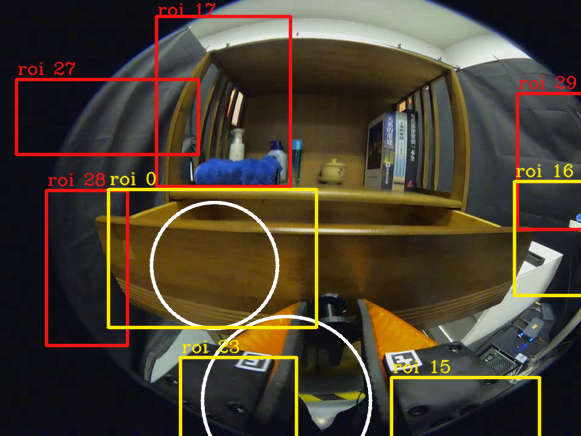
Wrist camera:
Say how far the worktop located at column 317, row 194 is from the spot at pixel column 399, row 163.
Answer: They're about 28.9 centimeters apart.
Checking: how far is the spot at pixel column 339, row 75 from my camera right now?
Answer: Maybe 39.3 centimeters.
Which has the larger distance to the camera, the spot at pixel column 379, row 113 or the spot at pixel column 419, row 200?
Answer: The spot at pixel column 379, row 113 is further.
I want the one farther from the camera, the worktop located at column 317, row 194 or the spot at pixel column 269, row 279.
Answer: The worktop located at column 317, row 194 lies farther out.
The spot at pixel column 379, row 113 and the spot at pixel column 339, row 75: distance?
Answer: Estimated: 24.0 centimeters.
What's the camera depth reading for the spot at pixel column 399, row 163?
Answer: It's 42.0 centimeters away.
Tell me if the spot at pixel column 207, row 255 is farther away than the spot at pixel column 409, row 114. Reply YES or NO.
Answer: NO
